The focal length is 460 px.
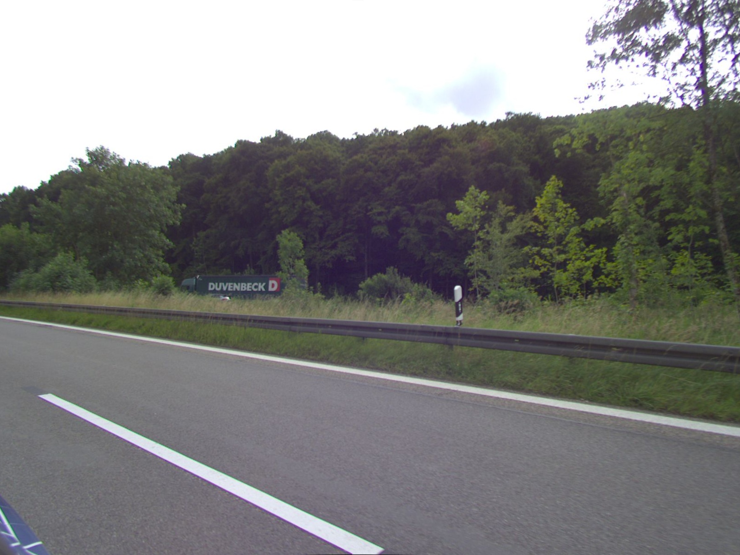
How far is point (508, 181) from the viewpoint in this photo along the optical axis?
226 ft

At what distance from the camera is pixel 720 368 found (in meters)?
5.40

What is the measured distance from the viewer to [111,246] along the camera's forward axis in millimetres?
36108

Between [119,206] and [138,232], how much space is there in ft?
13.4

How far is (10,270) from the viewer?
38.7 meters

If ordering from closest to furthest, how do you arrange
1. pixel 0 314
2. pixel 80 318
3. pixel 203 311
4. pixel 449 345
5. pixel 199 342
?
pixel 449 345
pixel 199 342
pixel 203 311
pixel 80 318
pixel 0 314

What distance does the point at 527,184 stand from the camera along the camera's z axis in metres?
68.7

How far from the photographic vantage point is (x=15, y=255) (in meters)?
35.4

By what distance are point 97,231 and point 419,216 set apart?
4578 cm

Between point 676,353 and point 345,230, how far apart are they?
72150mm

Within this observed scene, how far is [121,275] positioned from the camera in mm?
36120

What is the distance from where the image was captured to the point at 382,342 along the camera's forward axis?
29.6 feet

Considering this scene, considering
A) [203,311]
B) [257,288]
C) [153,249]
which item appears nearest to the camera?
[203,311]

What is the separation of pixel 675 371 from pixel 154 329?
12.7 metres

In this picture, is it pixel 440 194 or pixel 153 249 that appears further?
pixel 440 194

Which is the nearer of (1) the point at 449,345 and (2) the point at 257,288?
(1) the point at 449,345

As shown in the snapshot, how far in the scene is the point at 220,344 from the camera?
11040 mm

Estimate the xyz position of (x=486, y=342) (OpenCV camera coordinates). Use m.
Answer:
(1.82, 0.99, 7.23)

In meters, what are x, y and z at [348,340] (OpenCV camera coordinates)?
(-0.46, 1.27, 9.52)

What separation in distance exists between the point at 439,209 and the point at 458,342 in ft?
208

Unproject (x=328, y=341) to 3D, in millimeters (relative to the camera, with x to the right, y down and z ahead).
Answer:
(-865, 1283, 9566)

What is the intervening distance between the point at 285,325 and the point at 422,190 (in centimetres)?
6506

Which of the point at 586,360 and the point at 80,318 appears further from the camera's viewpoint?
the point at 80,318
